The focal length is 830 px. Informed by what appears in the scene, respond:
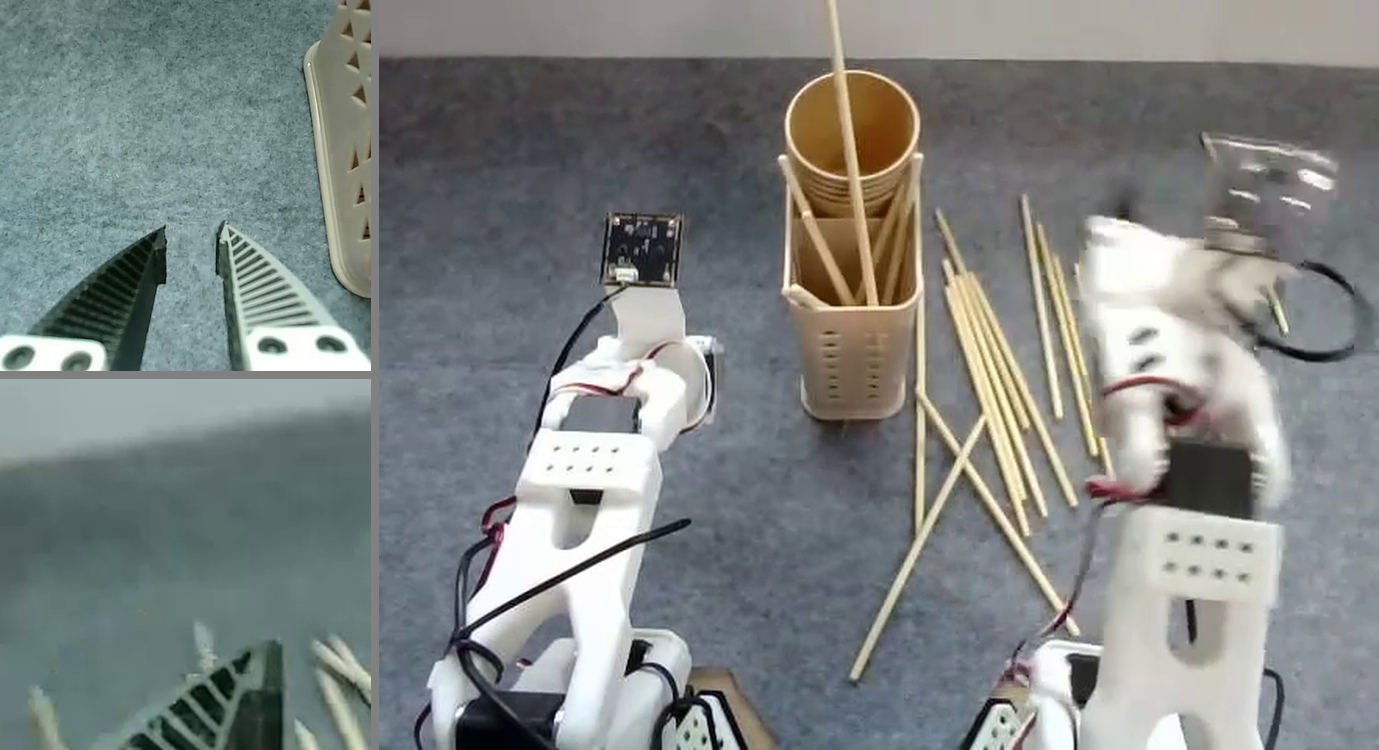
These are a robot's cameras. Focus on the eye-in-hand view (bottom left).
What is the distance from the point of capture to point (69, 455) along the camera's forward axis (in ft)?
1.618

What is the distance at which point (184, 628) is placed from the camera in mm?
394

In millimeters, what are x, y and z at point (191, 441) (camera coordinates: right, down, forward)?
(3, -71, 489)

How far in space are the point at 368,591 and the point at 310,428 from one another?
0.132 metres

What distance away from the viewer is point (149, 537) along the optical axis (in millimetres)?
441

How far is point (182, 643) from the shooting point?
1.276 feet

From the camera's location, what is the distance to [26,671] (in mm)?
394

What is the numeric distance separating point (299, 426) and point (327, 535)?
9.3cm

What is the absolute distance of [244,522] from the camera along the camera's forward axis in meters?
0.437

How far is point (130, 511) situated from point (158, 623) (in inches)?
3.20

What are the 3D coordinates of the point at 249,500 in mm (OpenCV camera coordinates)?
(33, -34, 447)

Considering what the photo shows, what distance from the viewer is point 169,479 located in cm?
46.9

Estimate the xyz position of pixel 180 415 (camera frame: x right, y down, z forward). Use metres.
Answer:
(-0.003, -0.084, 0.475)

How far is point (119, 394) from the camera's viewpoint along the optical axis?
46.3 centimetres

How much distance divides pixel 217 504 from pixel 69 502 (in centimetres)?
8.1

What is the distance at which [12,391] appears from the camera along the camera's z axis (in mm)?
459

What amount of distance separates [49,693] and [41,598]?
0.186 feet

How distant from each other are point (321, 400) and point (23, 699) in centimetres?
22.6
